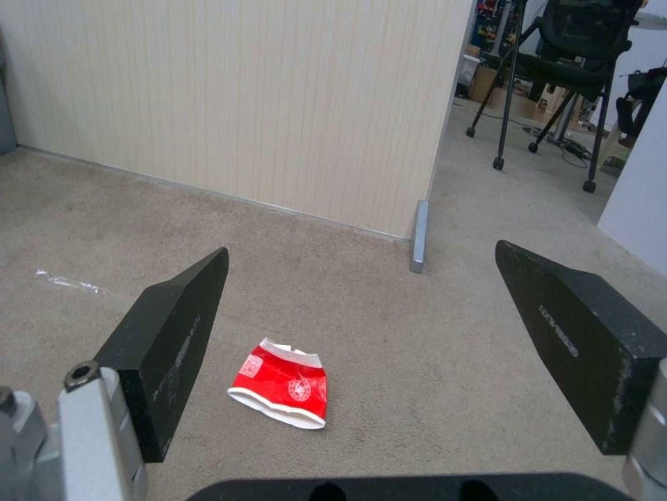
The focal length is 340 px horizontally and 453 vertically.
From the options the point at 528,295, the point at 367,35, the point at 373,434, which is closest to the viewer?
the point at 528,295

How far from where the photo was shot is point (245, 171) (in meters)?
1.010

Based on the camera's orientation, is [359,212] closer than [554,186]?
Yes

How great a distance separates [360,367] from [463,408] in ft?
0.654

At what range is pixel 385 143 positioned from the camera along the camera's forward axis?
0.945m

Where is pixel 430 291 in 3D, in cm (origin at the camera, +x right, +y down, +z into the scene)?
(24.6, 7.6, 88.8)

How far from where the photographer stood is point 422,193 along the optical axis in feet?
3.262

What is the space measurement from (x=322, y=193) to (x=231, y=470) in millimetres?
659

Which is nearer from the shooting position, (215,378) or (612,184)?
(215,378)

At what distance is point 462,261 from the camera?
1034 millimetres

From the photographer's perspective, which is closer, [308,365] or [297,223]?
[308,365]

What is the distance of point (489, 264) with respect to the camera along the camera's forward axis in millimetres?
1050

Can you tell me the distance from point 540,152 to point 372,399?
2.236 metres

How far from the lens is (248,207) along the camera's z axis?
102.7 cm

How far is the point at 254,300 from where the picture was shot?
743mm

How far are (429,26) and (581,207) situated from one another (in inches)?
50.28

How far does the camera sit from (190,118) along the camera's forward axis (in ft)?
3.146

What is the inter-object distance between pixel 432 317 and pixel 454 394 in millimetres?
178

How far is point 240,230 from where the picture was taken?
36.47 inches

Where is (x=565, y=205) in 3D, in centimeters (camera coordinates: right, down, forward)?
(108.4, -16.7, 159.7)

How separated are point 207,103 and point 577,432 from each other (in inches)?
40.98

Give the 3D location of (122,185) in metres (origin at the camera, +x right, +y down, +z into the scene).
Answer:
(-0.623, -0.147, 0.977)

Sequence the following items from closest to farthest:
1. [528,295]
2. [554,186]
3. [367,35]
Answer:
[528,295], [367,35], [554,186]
